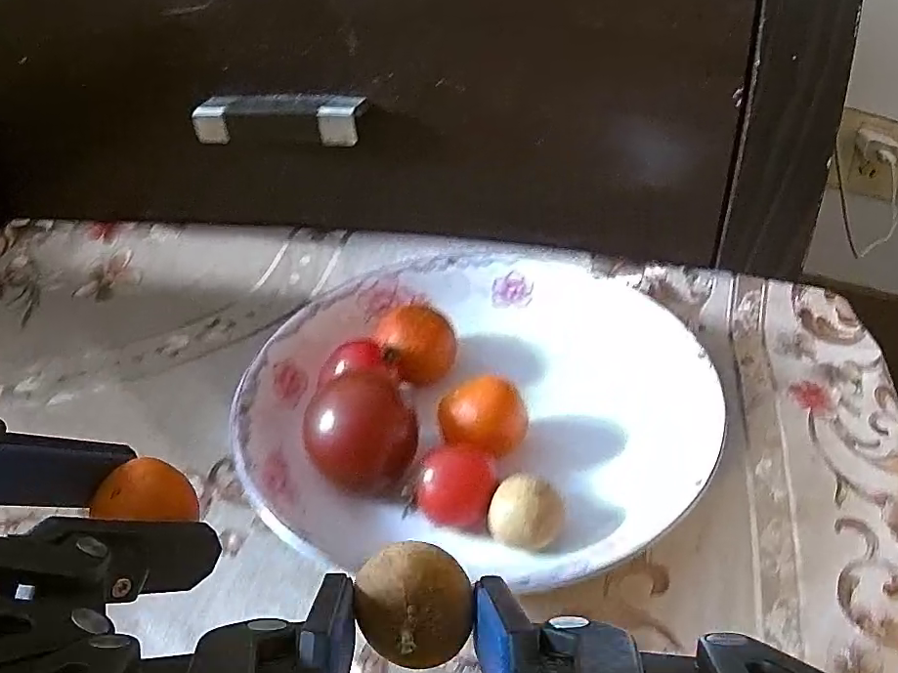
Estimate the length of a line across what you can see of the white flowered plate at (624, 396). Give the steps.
Real size: about 18.1 cm
Edge pixels: (238, 391), (722, 445)
Size in pixels = sqrt((722 - 238)^2 + (445 - 391)^2) = 487 px
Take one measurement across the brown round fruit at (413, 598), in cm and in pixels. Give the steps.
Real size: about 2.6 cm
Edge pixels: (413, 541), (413, 668)
Size in pixels = 668 - 541 = 127 px
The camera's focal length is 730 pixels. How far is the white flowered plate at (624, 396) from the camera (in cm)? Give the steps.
Distance from the camera = focal length * real size / size in pixels = 730 * 18.1 / 487 = 27.1 cm
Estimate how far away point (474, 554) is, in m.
0.238
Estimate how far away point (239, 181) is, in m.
0.384
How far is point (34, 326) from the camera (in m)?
0.374
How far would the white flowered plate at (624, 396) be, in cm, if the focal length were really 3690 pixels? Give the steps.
Distance from the camera = focal length * real size / size in pixels = 3690 * 18.1 / 487 = 137.1 cm
